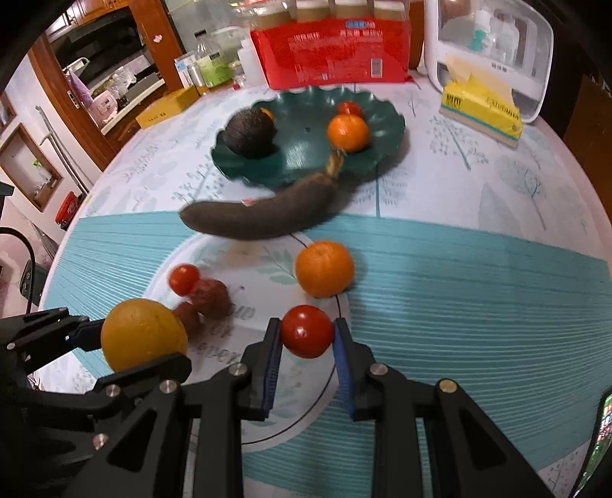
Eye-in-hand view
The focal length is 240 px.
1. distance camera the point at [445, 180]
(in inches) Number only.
8.0
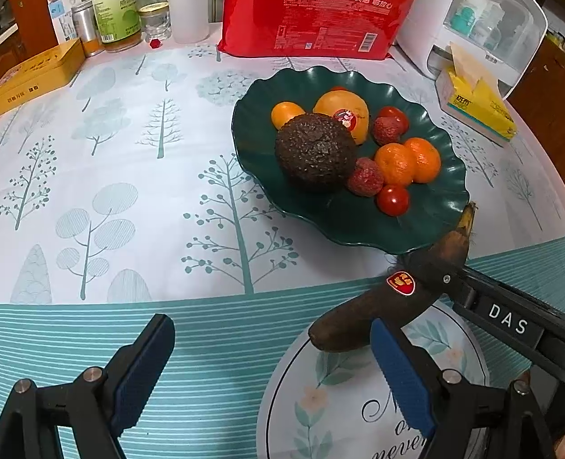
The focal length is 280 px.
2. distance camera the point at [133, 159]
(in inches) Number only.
8.9
